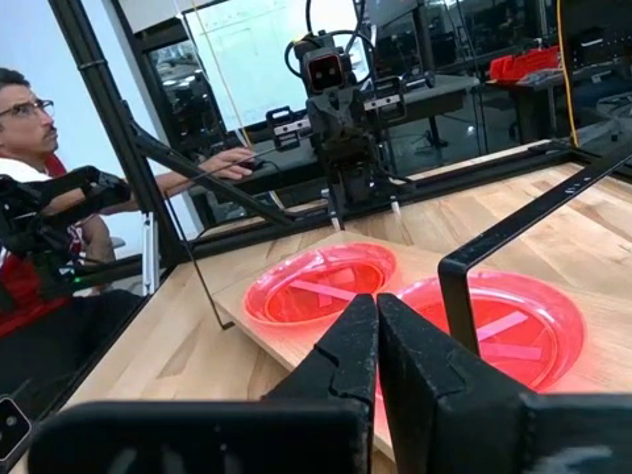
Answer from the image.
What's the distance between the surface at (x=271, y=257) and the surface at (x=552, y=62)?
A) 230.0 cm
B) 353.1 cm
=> A
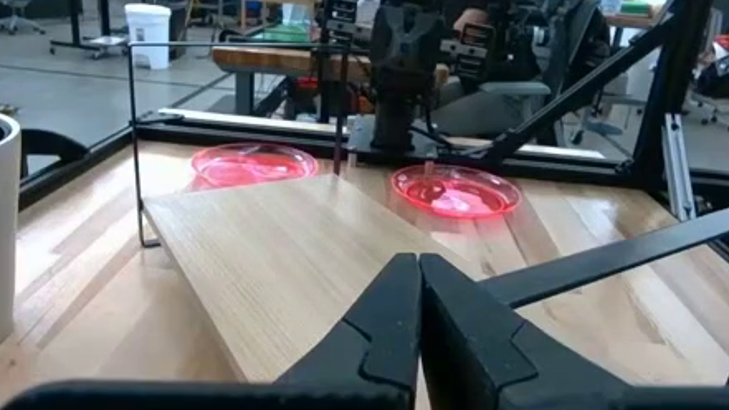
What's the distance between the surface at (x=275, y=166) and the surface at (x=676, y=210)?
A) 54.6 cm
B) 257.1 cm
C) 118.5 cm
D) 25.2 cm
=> A
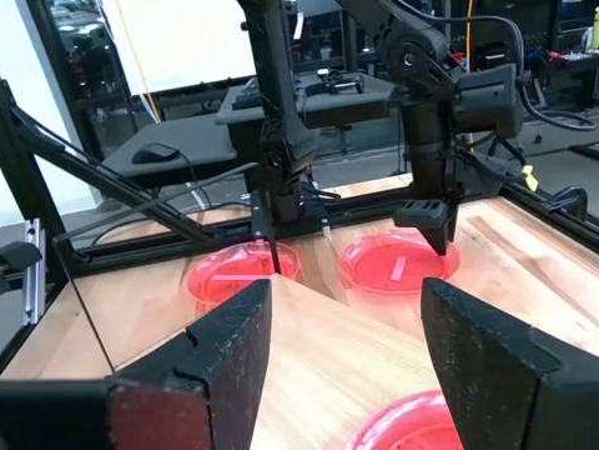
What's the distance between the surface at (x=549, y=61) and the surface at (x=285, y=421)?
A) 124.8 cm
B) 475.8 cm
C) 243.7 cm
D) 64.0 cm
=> C
